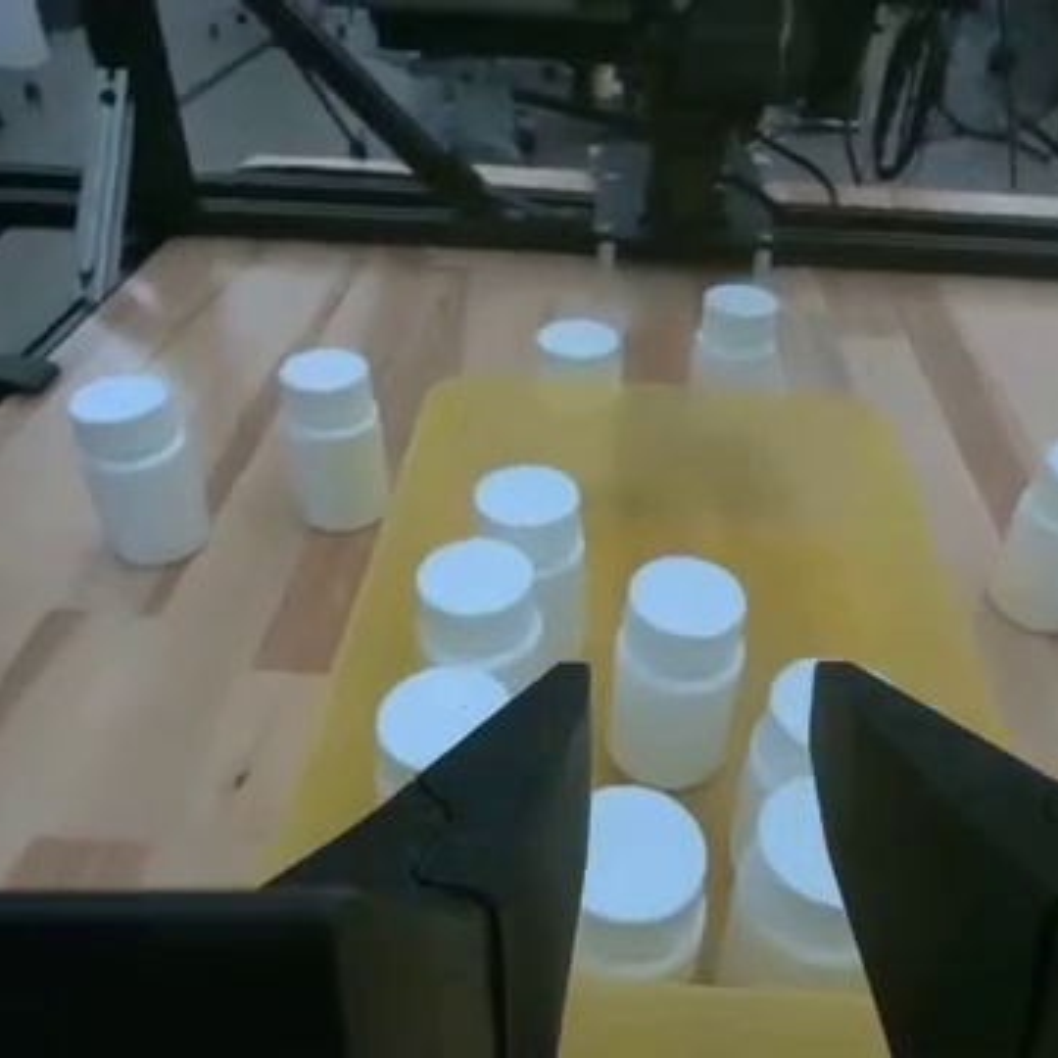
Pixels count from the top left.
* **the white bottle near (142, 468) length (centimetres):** 8
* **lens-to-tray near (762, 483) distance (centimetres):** 42
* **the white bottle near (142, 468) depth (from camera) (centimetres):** 37
